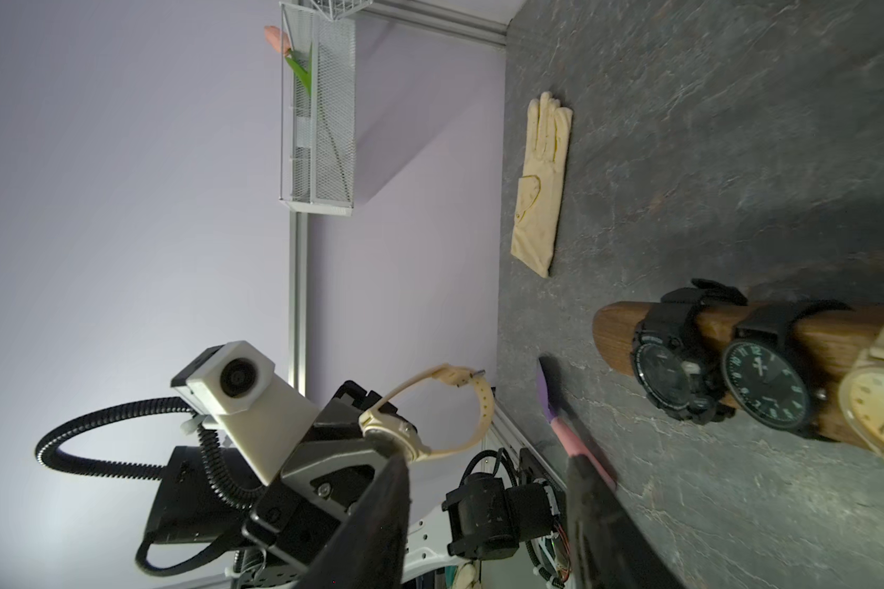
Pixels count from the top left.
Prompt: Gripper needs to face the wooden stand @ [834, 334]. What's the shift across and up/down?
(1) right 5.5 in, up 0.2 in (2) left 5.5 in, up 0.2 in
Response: 1

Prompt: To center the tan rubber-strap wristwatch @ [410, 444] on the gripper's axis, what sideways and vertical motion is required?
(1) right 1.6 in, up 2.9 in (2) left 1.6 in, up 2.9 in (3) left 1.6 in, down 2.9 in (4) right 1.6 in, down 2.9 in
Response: 3

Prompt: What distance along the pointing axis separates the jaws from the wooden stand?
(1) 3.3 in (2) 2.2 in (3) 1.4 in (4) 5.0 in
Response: 2

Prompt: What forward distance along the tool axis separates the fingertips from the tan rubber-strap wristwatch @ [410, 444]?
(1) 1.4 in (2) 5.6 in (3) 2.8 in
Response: 3

